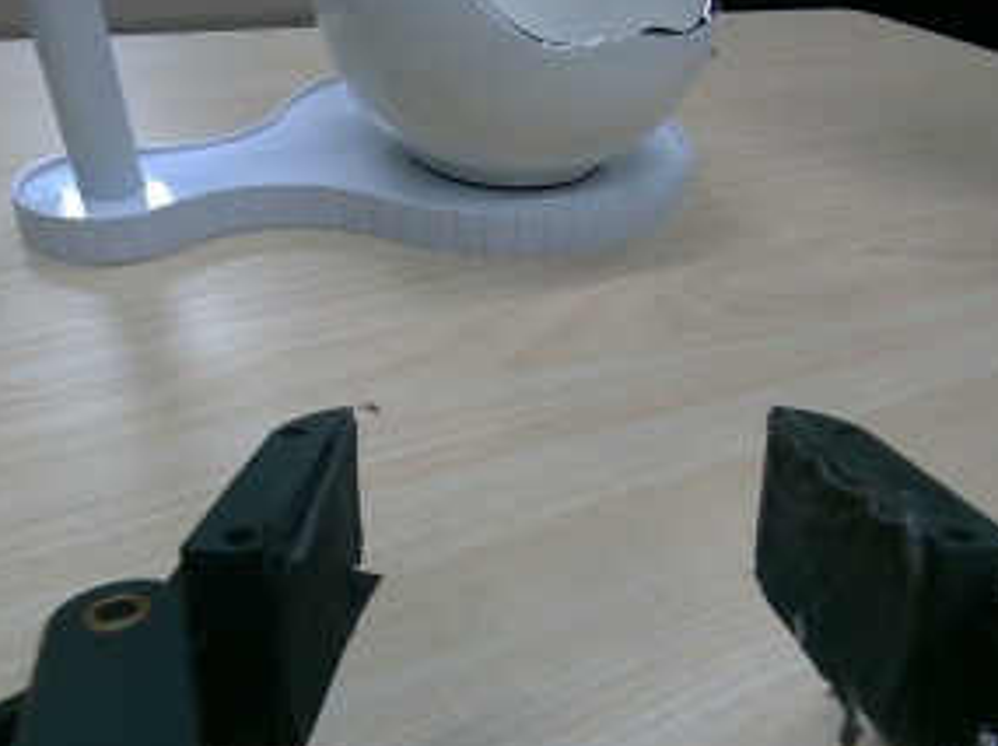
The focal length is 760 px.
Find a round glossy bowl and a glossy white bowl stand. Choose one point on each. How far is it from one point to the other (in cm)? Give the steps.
Round glossy bowl: at (520, 82), depth ≈ 22.2 cm
Glossy white bowl stand: at (120, 201), depth ≈ 23.9 cm
Difference across the image ≈ 12.9 cm
Depth difference = 23.9 − 22.2 = 1.7 cm
Straight-line distance = √(difference across the image² + depth difference²) = √(12.9² + 1.7²) = 13.0 cm
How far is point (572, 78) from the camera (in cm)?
22.3
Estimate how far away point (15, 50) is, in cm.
38.9
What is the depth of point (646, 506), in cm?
17.5
